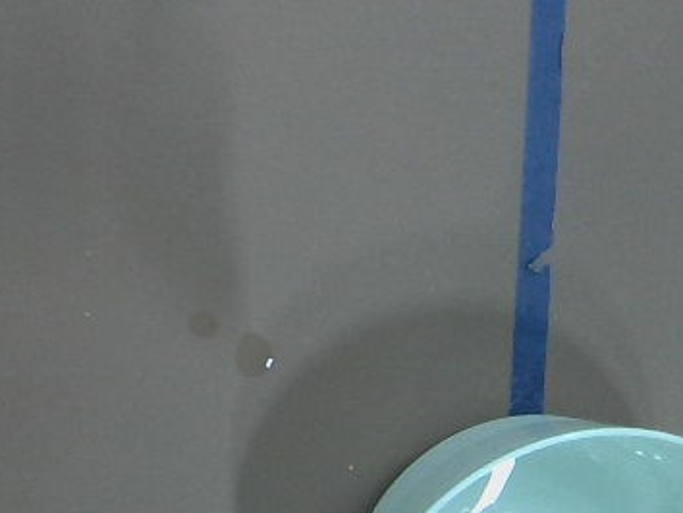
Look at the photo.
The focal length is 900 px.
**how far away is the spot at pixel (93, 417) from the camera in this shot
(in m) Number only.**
0.232

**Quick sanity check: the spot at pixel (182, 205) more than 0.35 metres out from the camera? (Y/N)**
N

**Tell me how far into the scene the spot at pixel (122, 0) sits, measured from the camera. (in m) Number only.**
0.220

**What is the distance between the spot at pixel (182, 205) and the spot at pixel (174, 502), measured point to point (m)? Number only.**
0.080

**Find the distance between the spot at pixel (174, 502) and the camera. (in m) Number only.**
0.240

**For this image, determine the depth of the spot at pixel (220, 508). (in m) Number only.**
0.243

